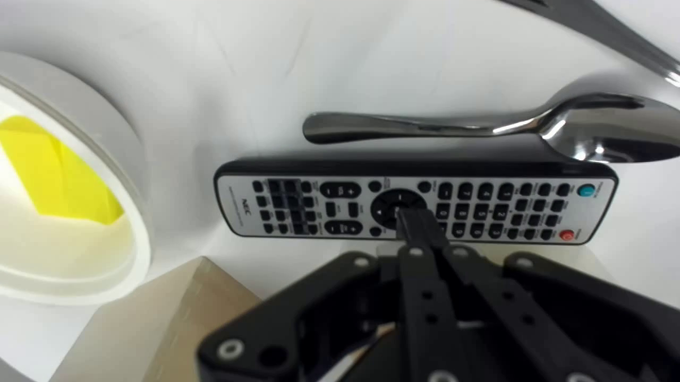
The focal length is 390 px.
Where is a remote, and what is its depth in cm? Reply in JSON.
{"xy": [499, 202], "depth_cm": 19.7}
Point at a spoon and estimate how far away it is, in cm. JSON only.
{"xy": [605, 128], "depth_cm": 17.7}
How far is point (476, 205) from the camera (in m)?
0.200
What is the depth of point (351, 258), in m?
0.120
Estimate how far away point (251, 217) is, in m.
0.216
